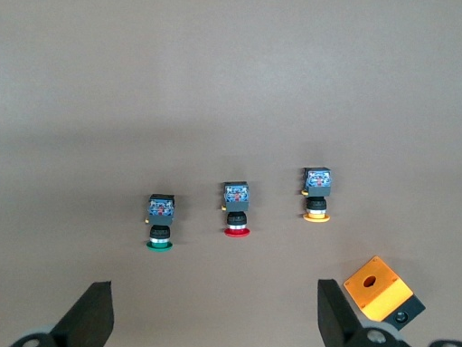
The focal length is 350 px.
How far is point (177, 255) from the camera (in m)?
0.536
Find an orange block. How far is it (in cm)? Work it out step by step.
Position in the image: (375, 286)
Opposite edges: (359, 269), (394, 310)
Apparent size = sqrt((394 - 359)^2 + (310 - 269)^2) = 54 px
Physical size: about 7.8 cm
Depth = focal length * physical size / apparent size = 350 * 7.8 / 54 = 50.6 cm
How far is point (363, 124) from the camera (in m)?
0.517
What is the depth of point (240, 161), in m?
0.516
